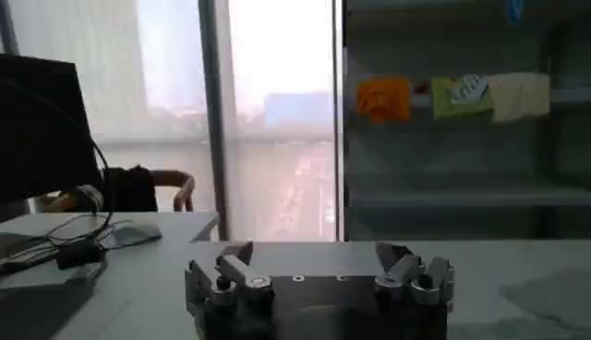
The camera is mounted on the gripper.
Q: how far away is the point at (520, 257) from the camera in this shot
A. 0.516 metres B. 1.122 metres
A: A.
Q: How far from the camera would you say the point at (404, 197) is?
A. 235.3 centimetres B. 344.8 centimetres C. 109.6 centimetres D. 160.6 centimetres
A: C.
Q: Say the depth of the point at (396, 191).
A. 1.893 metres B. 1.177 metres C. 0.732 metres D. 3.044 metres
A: B.
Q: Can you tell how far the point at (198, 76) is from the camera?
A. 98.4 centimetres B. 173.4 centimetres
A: B.
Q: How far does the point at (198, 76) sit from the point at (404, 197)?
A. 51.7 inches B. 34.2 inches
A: A.
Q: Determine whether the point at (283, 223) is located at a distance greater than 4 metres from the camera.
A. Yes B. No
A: B.
